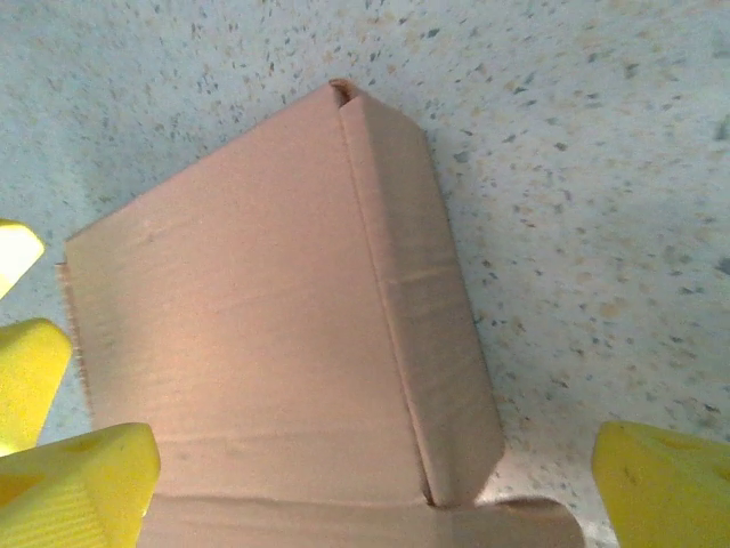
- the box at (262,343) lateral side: Left
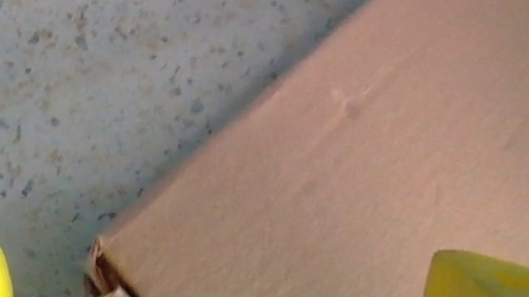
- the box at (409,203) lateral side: Right
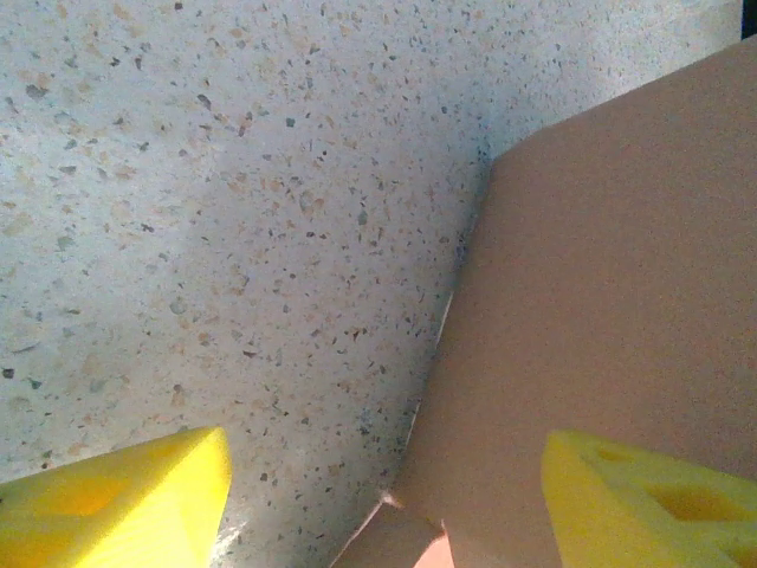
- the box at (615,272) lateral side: Right
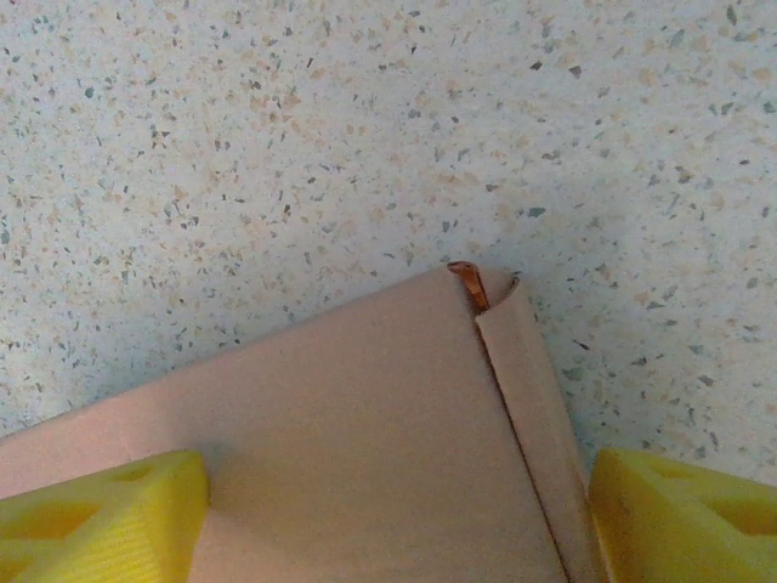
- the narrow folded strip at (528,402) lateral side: Right
